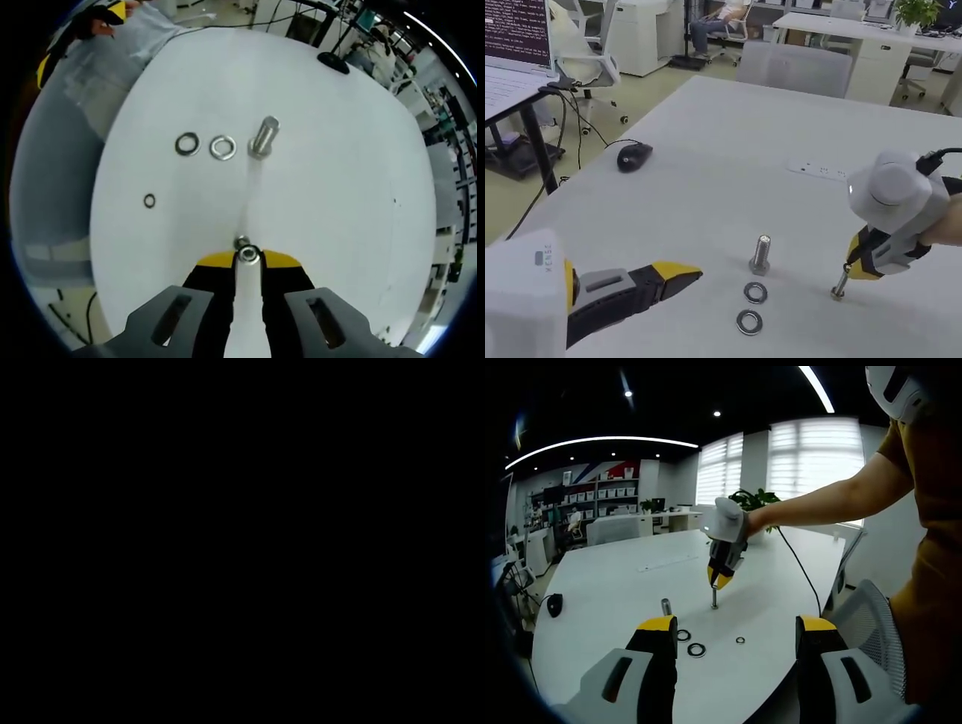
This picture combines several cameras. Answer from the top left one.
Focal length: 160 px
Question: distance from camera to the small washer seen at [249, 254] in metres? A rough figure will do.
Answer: approx. 0.12 meters

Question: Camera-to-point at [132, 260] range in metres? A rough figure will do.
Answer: approx. 0.16 meters

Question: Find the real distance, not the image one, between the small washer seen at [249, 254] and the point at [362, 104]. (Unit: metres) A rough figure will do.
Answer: approx. 0.44 meters

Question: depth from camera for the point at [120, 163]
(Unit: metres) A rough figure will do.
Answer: approx. 0.18 meters

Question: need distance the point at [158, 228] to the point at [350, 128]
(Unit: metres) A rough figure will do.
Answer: approx. 0.37 meters

